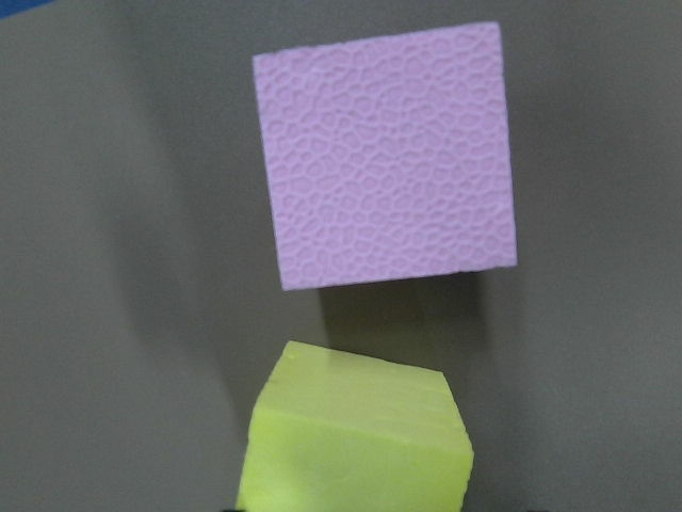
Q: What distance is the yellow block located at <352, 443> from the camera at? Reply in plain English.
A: As far as I can tell, the yellow block located at <352, 443> is 135 mm from the camera.
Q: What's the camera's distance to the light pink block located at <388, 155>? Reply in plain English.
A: The range from the camera to the light pink block located at <388, 155> is 124 mm.
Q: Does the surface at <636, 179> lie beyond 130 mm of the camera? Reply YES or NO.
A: YES
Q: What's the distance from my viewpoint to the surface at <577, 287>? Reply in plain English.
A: In camera coordinates, the surface at <577, 287> has a depth of 189 mm.
